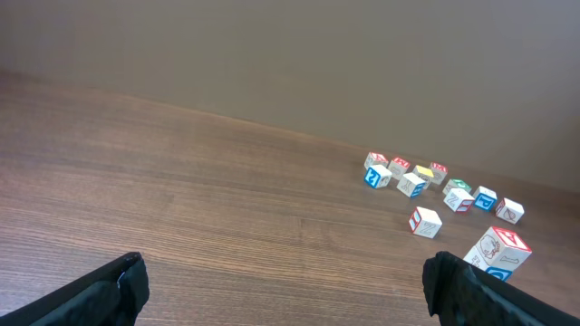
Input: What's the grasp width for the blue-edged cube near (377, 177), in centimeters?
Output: Somewhere near 4.0 centimeters.
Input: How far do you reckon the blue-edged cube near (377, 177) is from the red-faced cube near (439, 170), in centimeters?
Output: It comes to 16.2 centimeters.
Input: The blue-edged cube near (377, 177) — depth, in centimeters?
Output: Close to 50.2 centimeters.
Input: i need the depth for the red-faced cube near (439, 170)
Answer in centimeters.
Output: I'd estimate 57.5 centimeters.
